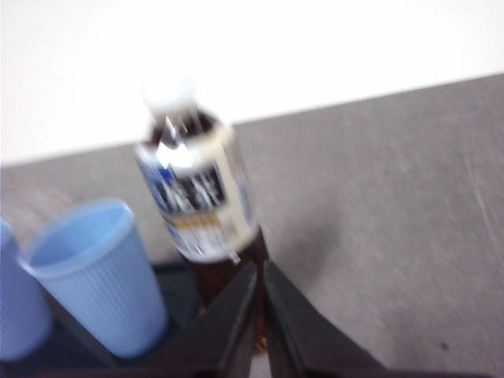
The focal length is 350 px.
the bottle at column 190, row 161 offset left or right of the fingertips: 0.04 m left.
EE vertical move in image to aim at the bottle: Up.
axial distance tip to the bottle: 0.08 m.
